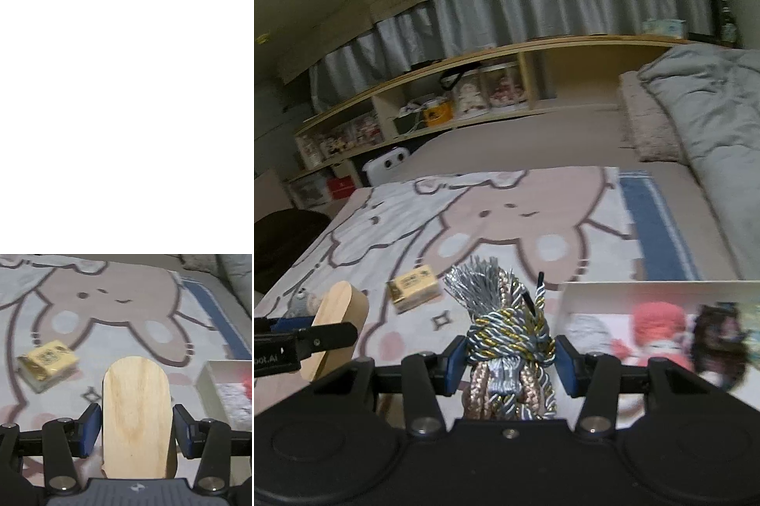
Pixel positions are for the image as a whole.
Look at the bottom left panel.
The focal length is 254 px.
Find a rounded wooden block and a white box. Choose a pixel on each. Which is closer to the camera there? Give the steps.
Rounded wooden block: at (136, 417), depth ≈ 13.9 cm
White box: at (208, 384), depth ≈ 34.8 cm
Compare the depths: 13.9 < 34.8
Answer: rounded wooden block
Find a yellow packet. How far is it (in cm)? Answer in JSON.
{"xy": [50, 365], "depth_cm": 31.9}
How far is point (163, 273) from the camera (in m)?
0.640
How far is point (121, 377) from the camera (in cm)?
15.3
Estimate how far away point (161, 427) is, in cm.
13.7
